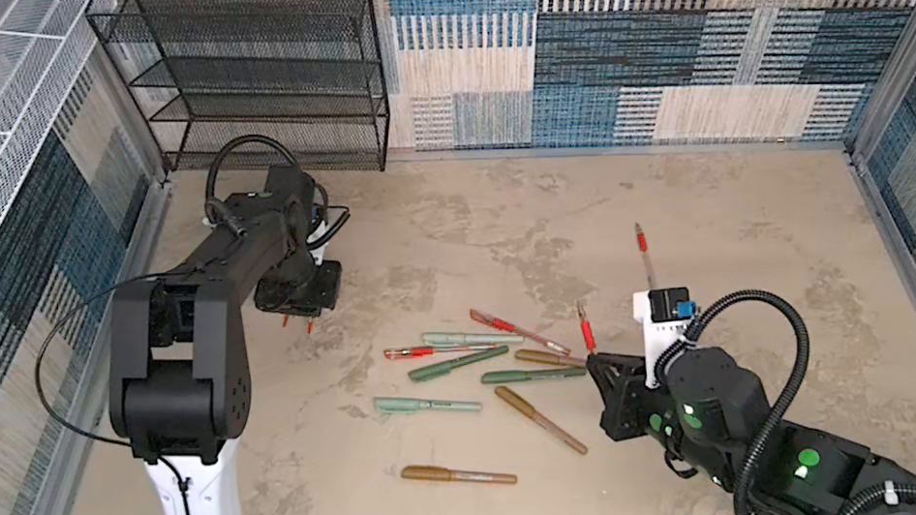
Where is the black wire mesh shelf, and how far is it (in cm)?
(235, 60), 111.1 cm
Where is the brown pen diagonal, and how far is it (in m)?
(533, 413), 0.928 m
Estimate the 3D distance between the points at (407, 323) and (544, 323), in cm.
19.2
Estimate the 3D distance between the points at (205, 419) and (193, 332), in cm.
6.7
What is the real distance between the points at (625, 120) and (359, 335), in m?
0.57
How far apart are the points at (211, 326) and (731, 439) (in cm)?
41.8
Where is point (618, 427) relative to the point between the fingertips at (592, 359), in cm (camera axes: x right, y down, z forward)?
1.0, 4.5, -10.0
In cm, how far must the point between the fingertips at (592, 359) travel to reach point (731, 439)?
21.6
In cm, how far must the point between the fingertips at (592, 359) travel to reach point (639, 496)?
21.8
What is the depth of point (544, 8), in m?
1.06
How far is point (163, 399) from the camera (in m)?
0.56
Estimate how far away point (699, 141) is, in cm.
126.1
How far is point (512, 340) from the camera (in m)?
1.00
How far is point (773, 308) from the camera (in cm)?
64.3
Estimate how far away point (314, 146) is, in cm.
124.0
